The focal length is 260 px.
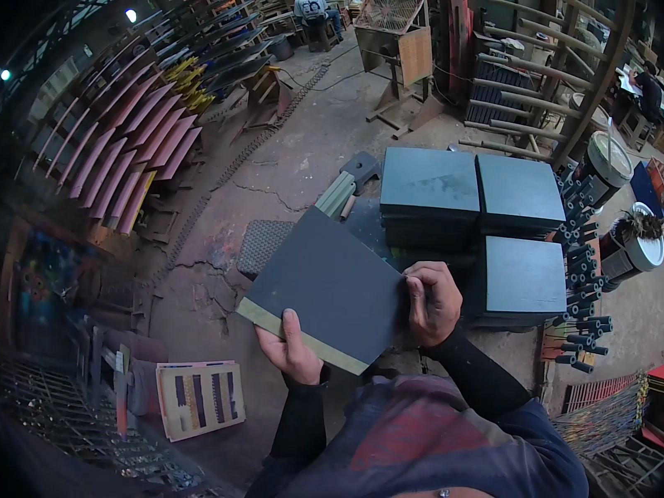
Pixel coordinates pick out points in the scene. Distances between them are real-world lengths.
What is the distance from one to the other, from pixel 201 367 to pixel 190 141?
2064 millimetres

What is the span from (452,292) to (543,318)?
16.34 inches

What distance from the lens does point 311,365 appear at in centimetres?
28.4

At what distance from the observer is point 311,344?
315 millimetres

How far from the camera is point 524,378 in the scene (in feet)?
3.369

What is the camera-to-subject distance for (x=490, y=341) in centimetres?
120.1

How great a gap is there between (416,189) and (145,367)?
1503 millimetres

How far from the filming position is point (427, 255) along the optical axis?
0.685 meters

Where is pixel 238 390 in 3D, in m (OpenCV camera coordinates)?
(-0.661, 0.983, 1.495)

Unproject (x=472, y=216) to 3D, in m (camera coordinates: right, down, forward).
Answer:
(0.291, -0.067, 0.468)

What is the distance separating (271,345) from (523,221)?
537mm

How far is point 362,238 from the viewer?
2.511 ft

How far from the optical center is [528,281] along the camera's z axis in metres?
0.401

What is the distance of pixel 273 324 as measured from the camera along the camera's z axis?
0.974ft

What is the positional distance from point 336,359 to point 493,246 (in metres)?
0.380

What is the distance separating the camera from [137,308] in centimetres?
205.5

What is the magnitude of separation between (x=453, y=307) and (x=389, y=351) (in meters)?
1.128

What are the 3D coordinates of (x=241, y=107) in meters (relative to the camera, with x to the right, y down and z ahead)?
(-1.328, -2.030, 3.101)
